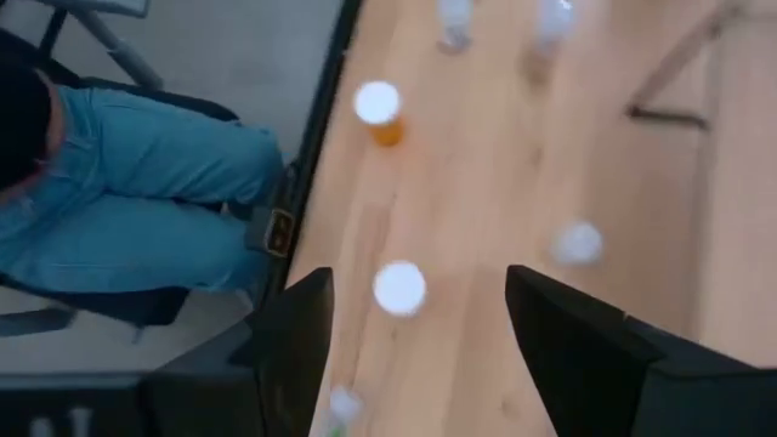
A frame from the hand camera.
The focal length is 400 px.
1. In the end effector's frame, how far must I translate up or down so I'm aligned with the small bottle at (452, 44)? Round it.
up: 8 cm
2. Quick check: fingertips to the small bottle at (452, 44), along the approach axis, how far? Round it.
approximately 40 cm
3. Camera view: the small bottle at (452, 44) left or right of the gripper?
right
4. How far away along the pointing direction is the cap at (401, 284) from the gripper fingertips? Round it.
approximately 20 cm
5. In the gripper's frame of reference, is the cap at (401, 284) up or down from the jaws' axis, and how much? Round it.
down: 12 cm
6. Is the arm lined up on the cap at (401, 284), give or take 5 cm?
no
